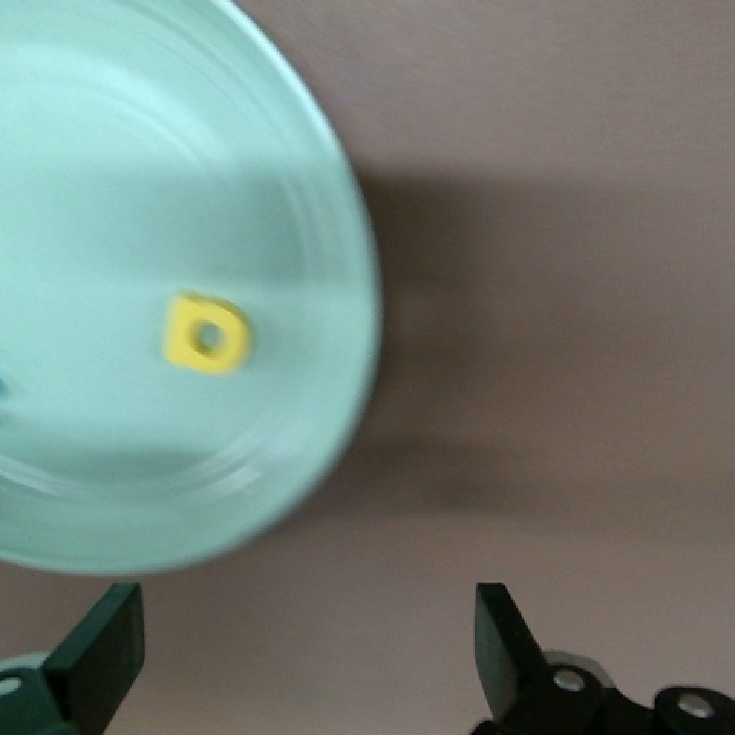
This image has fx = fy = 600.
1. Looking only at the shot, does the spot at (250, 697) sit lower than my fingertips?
Yes
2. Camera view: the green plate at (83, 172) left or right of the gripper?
Left
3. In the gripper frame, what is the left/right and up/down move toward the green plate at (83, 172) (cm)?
Left by 6.8 cm and up by 12.1 cm
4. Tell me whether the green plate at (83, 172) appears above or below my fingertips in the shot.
Above
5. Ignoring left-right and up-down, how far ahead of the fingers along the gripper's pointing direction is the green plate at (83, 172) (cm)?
2.2 cm
